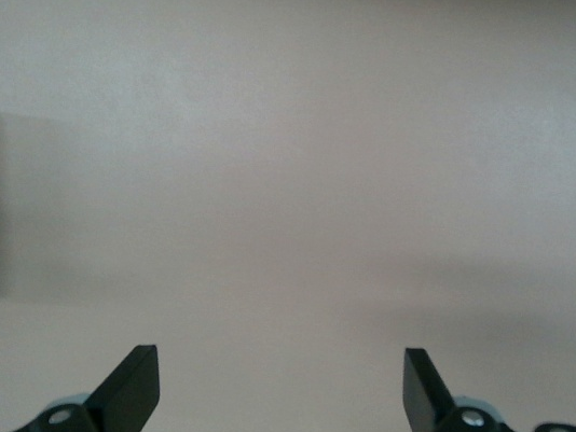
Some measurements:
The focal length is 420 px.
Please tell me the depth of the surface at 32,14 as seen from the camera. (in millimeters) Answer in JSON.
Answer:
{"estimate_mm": 552}
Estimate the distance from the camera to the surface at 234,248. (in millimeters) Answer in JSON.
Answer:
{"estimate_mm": 565}
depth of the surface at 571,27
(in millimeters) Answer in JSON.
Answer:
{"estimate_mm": 493}
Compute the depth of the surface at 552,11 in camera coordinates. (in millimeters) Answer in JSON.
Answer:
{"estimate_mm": 493}
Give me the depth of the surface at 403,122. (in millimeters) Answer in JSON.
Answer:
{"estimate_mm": 526}
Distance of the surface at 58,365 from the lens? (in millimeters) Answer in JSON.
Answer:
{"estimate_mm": 608}
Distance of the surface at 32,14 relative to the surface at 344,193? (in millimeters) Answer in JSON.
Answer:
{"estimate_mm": 467}
